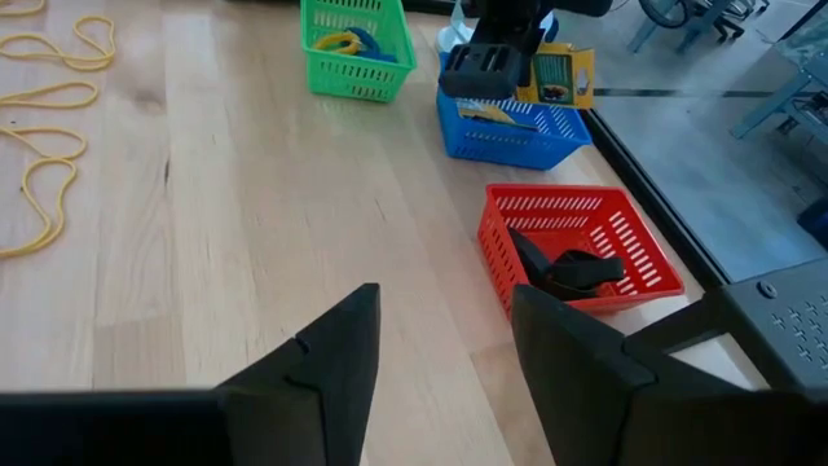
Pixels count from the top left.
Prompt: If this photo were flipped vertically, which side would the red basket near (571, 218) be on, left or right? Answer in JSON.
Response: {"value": "right"}

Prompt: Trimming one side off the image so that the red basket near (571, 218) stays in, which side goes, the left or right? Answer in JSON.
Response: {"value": "left"}

